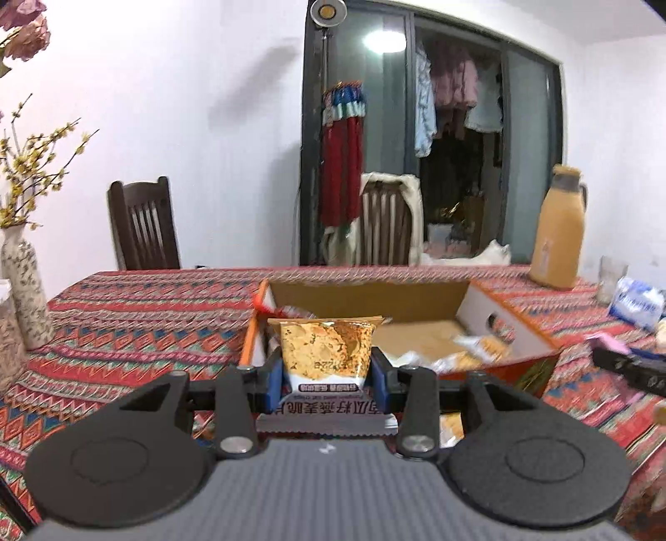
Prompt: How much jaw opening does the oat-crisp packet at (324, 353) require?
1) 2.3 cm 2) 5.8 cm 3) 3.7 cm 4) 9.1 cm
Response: 3) 3.7 cm

